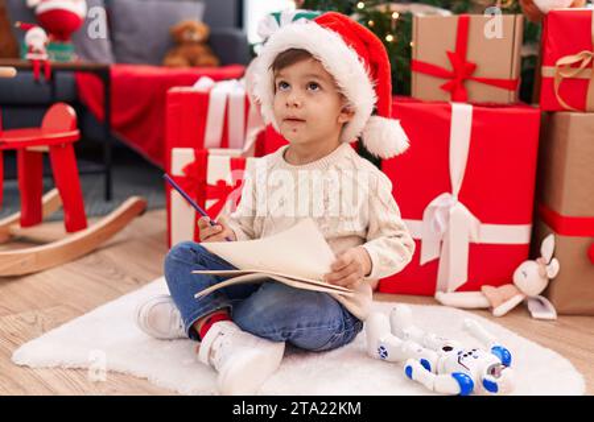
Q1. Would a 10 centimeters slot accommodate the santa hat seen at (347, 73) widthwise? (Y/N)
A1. N

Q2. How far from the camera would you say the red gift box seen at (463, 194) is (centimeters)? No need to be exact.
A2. 208 centimeters

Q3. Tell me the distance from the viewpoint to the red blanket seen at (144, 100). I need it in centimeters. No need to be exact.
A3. 325 centimeters

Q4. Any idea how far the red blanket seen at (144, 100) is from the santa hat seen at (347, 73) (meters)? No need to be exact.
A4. 1.65 meters

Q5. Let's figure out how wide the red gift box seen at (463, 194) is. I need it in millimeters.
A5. 384 millimeters

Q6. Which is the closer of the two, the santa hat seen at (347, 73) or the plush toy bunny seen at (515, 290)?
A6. the santa hat

